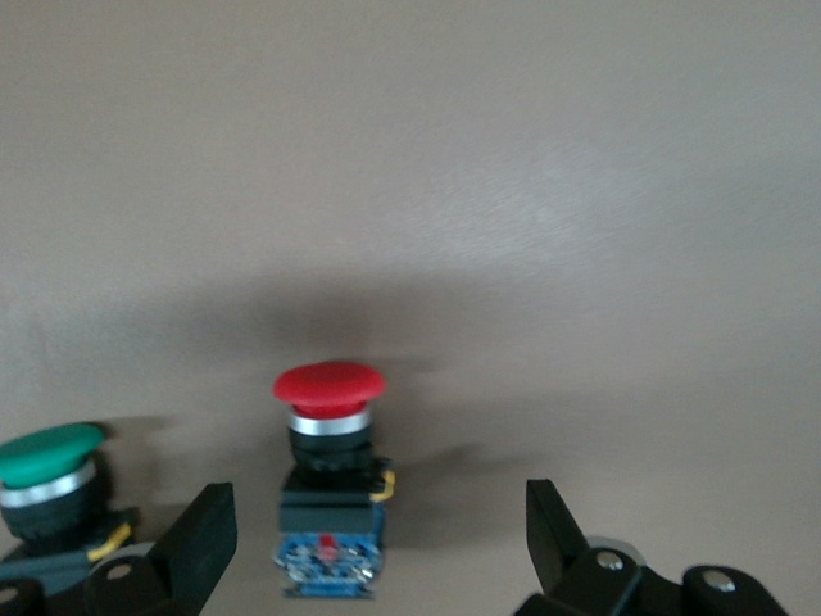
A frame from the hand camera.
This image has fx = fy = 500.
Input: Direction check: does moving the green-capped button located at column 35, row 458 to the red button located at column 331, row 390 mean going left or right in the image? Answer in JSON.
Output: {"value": "right"}
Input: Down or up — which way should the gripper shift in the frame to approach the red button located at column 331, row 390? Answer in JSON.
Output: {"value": "up"}
